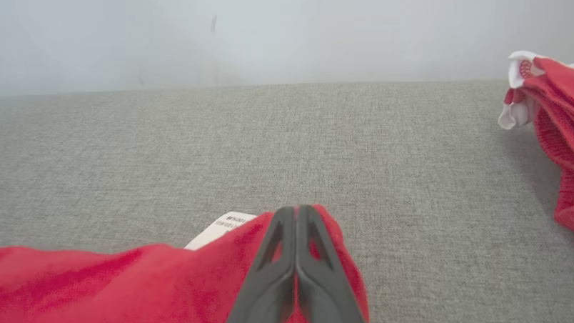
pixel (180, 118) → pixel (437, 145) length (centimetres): 17.2
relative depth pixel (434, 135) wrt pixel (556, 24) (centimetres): -15.3
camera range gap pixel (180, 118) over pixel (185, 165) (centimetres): 4.6
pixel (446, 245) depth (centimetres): 14.7
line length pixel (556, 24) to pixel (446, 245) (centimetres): 35.2
